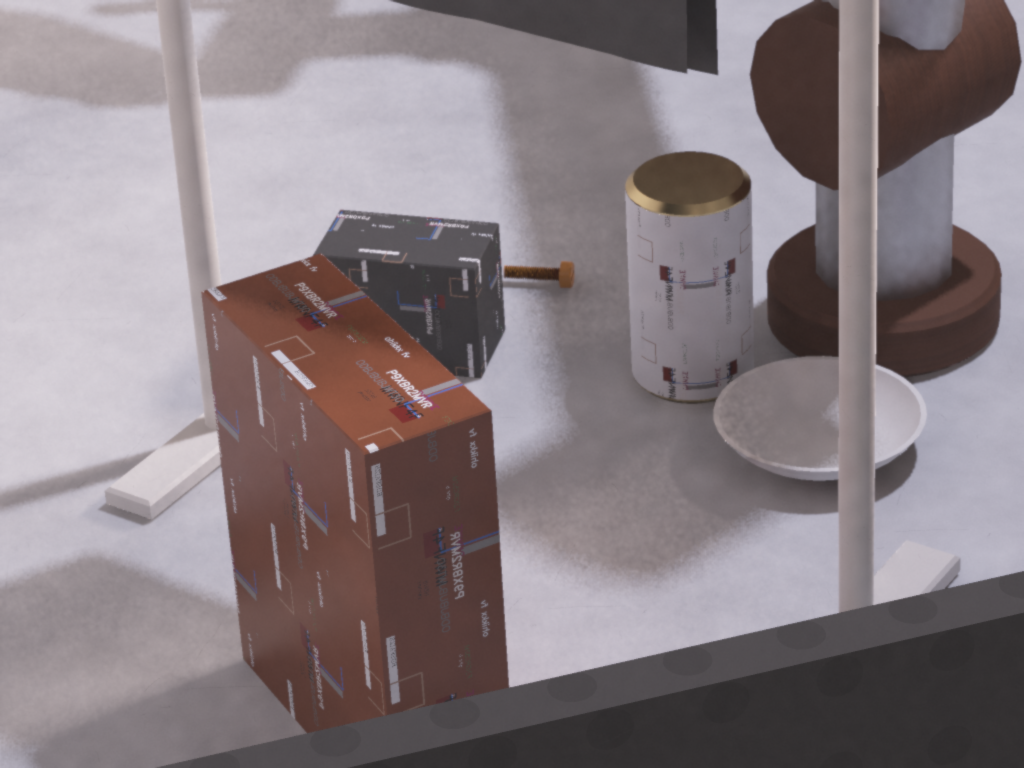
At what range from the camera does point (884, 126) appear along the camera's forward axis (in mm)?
1746

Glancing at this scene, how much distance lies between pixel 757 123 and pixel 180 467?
0.49m

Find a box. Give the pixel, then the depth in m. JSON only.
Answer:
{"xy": [427, 280], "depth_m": 1.832}

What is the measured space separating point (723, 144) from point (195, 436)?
43.5 cm

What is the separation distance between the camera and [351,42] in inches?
87.10

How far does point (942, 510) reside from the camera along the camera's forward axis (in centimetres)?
173.0

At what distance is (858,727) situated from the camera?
1.05m

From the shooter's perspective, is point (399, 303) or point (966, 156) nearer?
point (399, 303)

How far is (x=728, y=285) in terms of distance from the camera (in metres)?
1.79

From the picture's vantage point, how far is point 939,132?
1.78 metres

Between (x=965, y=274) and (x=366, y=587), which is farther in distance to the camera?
(x=965, y=274)

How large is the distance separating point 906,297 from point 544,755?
862 mm

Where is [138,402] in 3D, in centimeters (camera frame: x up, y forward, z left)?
(-1.0, 185.5, 20.3)

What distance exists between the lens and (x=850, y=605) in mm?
1611

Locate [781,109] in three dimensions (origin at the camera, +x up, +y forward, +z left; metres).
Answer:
(0.145, 1.799, -0.142)

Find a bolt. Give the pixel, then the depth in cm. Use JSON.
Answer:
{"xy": [543, 273], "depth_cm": 193.2}

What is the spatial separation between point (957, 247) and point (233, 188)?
17.69 inches

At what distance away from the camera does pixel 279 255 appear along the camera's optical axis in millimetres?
1983

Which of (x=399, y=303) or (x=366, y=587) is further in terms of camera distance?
(x=399, y=303)
